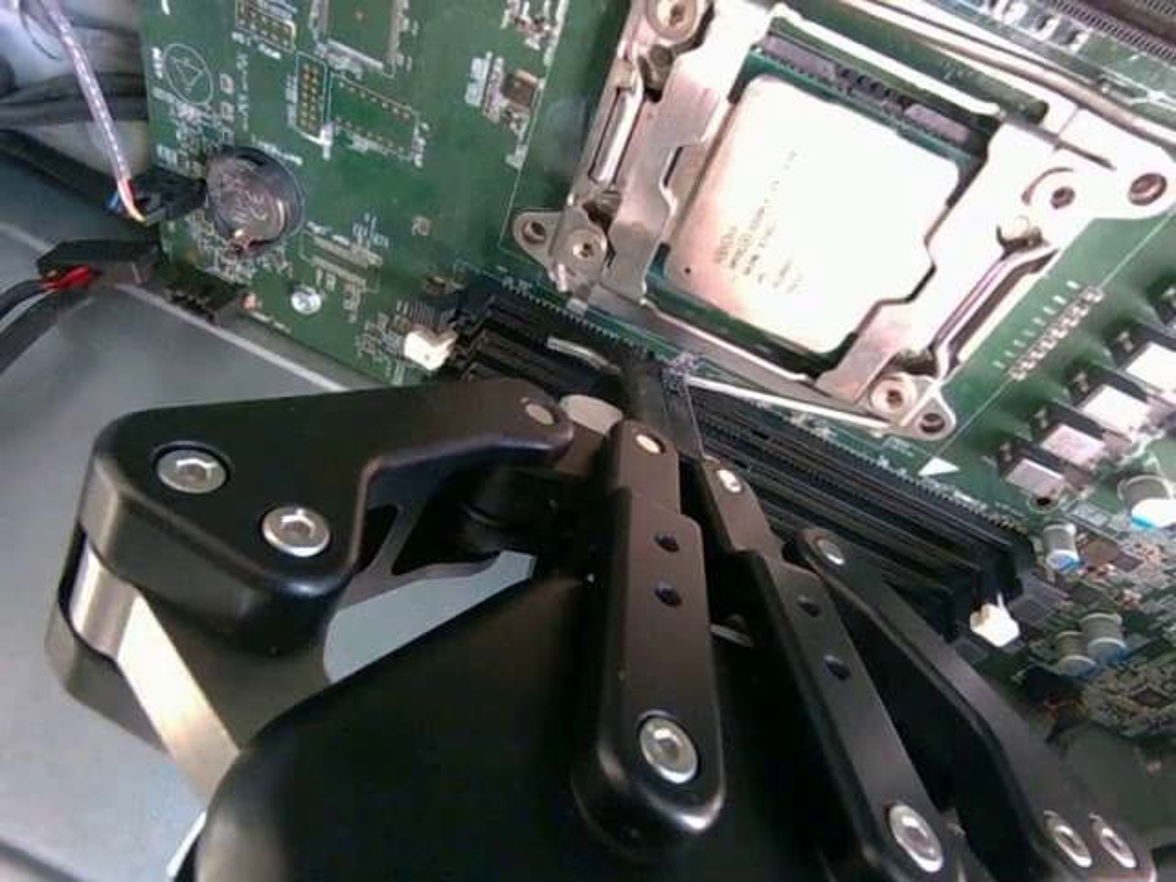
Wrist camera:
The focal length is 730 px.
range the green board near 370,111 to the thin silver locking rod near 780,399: 106 mm.
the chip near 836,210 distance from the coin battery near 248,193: 129 mm.
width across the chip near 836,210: 43 mm.
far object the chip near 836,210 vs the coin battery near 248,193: The coin battery.
